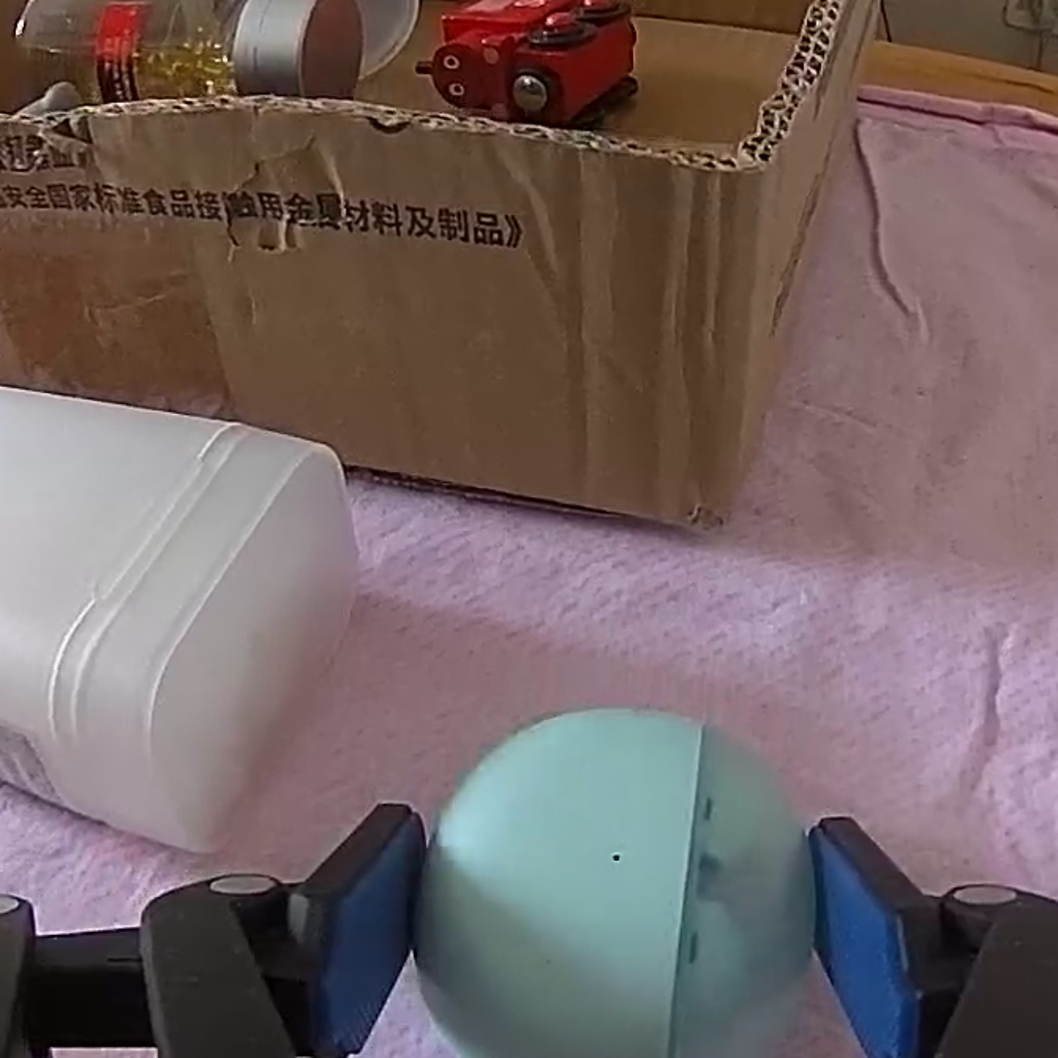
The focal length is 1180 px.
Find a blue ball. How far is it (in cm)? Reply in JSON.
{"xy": [618, 881], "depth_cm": 11.4}
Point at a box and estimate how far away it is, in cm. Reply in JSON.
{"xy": [423, 291], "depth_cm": 18.5}
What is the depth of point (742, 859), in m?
0.12
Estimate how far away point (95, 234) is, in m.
0.19
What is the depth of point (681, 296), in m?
0.17
